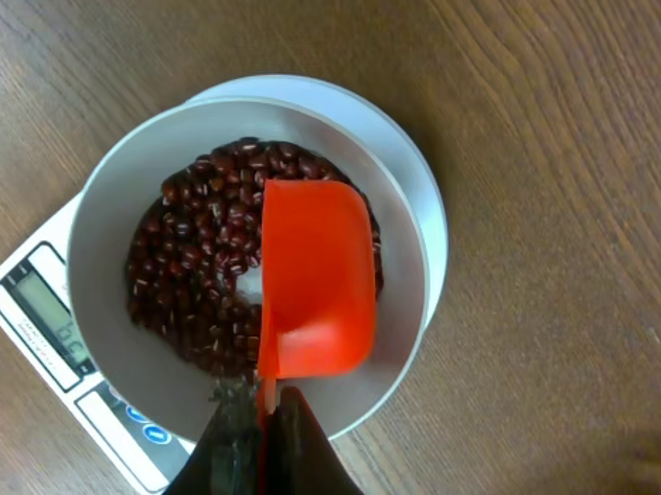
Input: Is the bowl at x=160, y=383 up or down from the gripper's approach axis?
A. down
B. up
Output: A.
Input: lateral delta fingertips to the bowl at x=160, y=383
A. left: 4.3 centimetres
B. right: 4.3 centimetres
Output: A.
